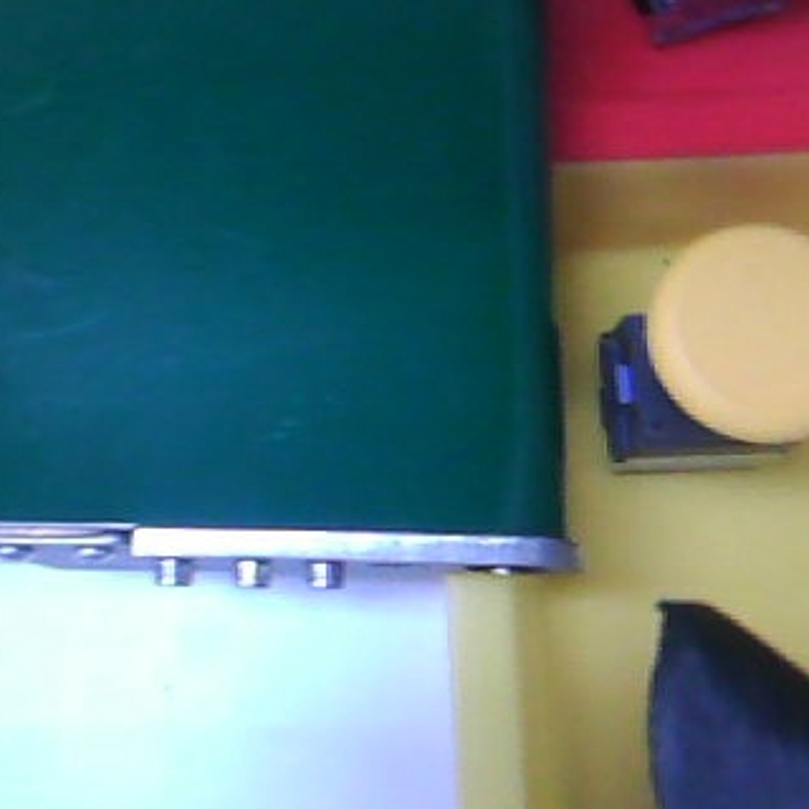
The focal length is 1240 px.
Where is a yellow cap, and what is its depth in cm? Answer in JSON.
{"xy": [759, 322], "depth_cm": 21.5}
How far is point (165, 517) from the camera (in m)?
0.226
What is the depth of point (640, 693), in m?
0.279
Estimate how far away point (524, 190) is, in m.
0.234
